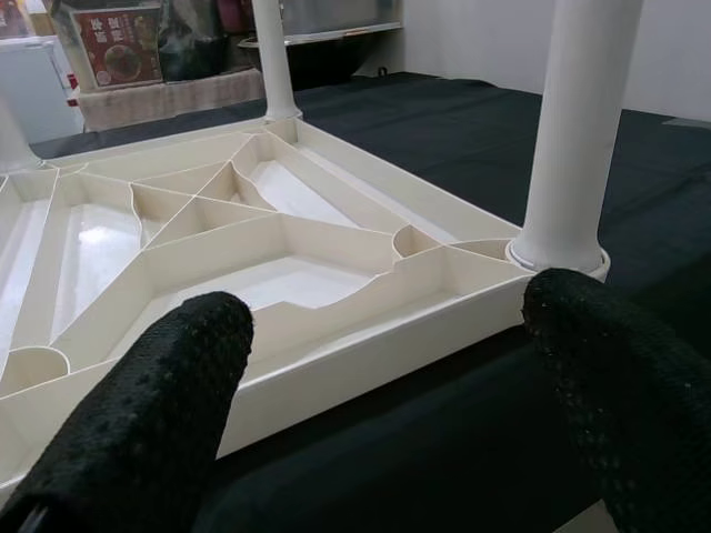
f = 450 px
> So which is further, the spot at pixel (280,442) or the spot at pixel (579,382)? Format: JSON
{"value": "spot at pixel (280,442)"}
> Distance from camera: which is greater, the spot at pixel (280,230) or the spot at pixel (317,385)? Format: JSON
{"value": "spot at pixel (280,230)"}
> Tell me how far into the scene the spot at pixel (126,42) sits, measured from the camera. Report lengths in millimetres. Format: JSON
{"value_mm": 1178}
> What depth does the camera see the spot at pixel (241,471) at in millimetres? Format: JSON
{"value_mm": 190}
